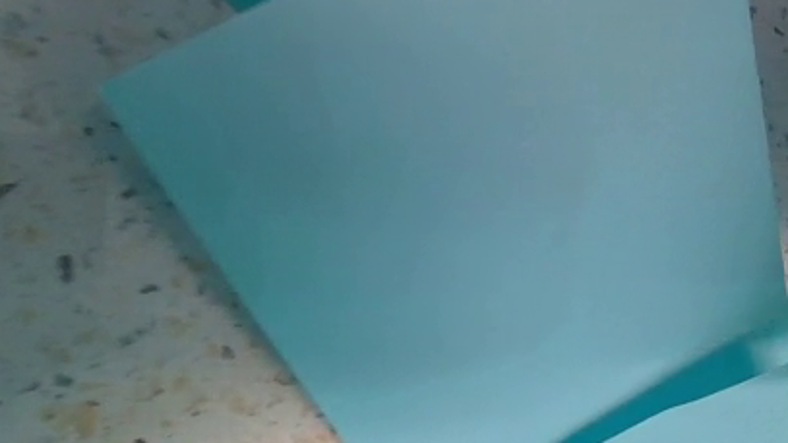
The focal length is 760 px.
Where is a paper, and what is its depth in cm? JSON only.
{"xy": [467, 165], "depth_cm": 12.2}
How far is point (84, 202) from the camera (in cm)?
11.8
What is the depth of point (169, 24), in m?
0.12
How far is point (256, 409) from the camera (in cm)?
13.6
